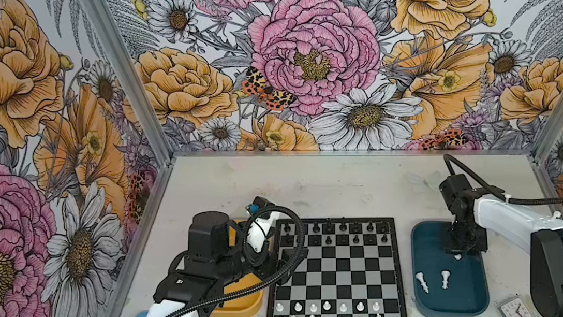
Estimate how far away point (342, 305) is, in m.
0.88
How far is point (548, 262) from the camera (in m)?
0.53
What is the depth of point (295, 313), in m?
0.89
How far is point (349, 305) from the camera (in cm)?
89.4
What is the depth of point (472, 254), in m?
0.90
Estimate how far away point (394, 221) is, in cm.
105.2
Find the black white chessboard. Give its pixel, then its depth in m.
(347, 283), 0.937 m
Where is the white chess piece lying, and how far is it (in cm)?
(419, 274), 95.3 cm
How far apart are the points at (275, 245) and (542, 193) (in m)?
0.79
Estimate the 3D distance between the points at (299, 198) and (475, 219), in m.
0.54
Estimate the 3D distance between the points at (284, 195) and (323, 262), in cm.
26.2
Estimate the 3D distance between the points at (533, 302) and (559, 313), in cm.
4.9
